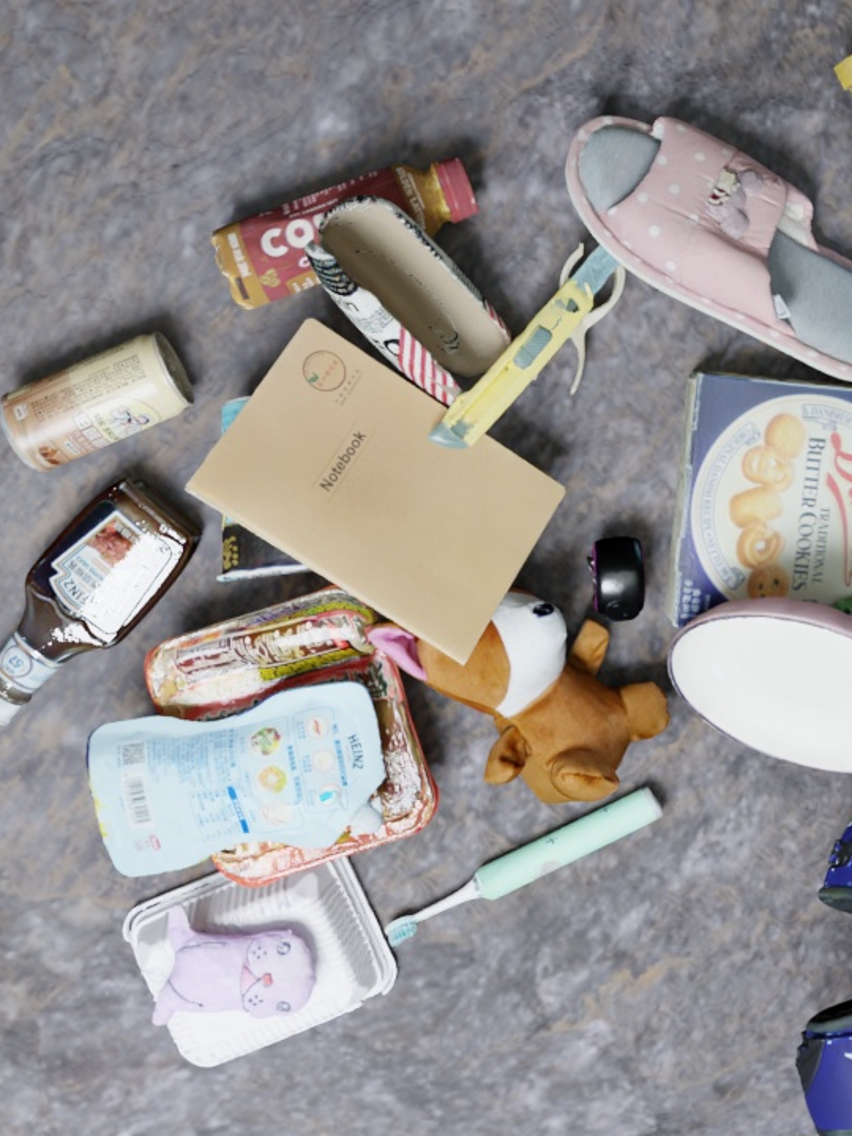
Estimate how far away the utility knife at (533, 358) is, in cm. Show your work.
Edges: (614, 257), (458, 449)
Actual span across the line of sight ~ 16.7 cm
Apparent span = sqrt((614 - 458)**2 + (449 - 257)**2) = 247 px
Focal length ~ 1450 px
Depth = focal length * actual span / apparent span = 1450 * 16.7 / 247 = 98.0 cm
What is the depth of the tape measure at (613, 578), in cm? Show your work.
Edges: (613, 536), (622, 621)
Actual span across the line of sight ~ 6.1 cm
Apparent span = sqrt((622 - 613)**2 + (621 - 536)**2) = 85 px
Depth = focal length * actual span / apparent span = 1450 * 6.1 / 85 = 104.1 cm
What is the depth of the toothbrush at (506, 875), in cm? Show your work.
Edges: (386, 933), (658, 799)
Actual span across the line of sight ~ 22.4 cm
Apparent span = sqrt((658 - 386)**2 + (933 - 799)**2) = 303 px
Depth = focal length * actual span / apparent span = 1450 * 22.4 / 303 = 107.2 cm
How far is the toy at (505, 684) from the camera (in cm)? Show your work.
Edges: (388, 623), (549, 803)
Actual span across the line of sight ~ 16.8 cm
Apparent span = sqrt((549 - 388)**2 + (803 - 623)**2) = 241 px
Depth = focal length * actual span / apparent span = 1450 * 16.8 / 241 = 101.1 cm
